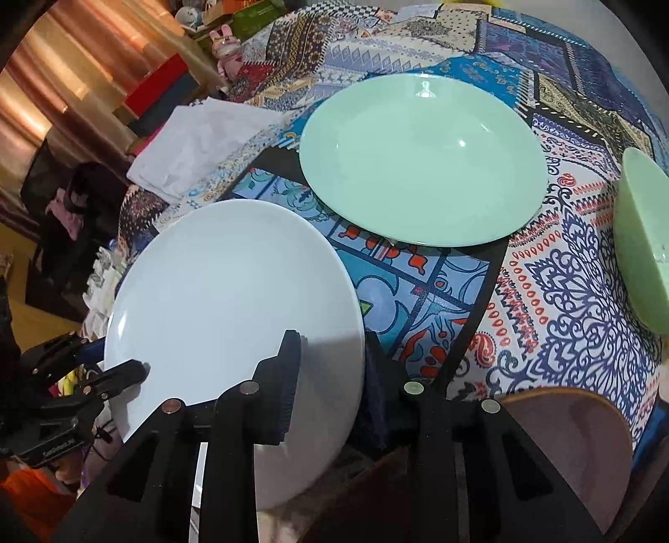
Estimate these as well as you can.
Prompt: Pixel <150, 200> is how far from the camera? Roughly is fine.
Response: It's about 45 cm away.

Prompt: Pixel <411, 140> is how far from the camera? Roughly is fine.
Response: It's about 17 cm away.

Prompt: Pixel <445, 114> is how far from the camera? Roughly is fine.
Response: It's about 17 cm away.

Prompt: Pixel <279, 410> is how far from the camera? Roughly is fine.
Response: It's about 7 cm away.

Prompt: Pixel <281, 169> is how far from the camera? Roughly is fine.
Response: It's about 19 cm away.

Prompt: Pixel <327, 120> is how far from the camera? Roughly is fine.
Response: It's about 18 cm away.

